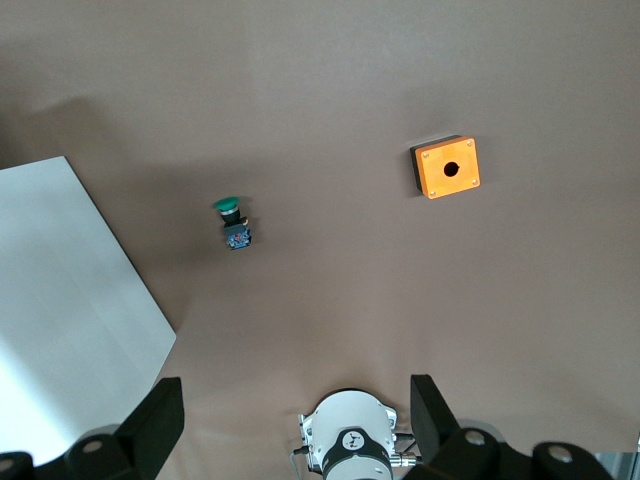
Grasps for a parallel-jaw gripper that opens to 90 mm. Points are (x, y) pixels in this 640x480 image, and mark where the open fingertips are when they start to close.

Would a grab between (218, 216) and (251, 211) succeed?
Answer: Yes

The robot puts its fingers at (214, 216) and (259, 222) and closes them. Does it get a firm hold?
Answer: Yes

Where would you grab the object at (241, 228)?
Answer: [[218, 225], [253, 216]]

